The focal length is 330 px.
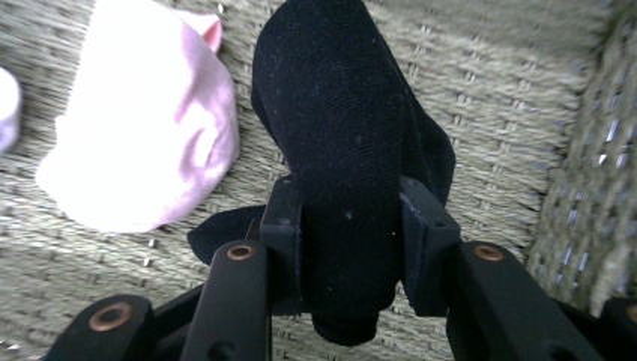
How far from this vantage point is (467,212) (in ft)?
0.55

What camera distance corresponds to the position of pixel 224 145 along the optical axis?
0.14m

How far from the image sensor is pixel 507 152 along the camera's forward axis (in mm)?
167

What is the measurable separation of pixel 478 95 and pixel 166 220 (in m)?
0.16

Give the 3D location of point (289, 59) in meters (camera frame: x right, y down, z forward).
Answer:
(-0.008, -0.032, 0.088)

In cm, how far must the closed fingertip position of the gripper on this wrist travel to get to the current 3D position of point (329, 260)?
3.1

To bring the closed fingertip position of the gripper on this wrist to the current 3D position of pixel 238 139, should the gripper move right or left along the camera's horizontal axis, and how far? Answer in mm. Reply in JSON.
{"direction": "left", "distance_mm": 46}

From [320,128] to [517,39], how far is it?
140 mm

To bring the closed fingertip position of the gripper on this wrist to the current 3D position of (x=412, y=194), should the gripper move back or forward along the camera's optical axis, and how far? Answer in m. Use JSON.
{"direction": "back", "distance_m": 0.023}

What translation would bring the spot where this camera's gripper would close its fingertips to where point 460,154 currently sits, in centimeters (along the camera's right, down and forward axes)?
(6.4, -2.0, 5.5)

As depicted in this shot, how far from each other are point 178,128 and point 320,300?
0.267 ft

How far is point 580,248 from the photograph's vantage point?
5.45 inches

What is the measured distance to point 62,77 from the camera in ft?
0.53

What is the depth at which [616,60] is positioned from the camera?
15.0 cm

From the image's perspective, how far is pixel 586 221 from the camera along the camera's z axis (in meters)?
0.14

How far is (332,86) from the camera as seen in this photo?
83mm

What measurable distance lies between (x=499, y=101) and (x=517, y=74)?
1.6 centimetres

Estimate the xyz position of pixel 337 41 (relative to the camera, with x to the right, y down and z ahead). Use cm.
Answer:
(0.5, -3.5, 8.3)

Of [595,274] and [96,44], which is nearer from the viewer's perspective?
[96,44]

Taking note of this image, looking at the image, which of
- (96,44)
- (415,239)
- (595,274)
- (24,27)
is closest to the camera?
(415,239)

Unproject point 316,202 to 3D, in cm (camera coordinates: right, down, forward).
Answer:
(0.0, 0.6, 8.6)

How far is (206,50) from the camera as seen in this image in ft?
0.41

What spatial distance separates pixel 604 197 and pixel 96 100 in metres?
0.20

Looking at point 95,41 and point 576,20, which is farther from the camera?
point 576,20

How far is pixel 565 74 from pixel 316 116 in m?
0.15

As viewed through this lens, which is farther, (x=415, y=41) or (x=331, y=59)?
(x=415, y=41)

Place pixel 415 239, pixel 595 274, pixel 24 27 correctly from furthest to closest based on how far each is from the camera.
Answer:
pixel 24 27, pixel 595 274, pixel 415 239
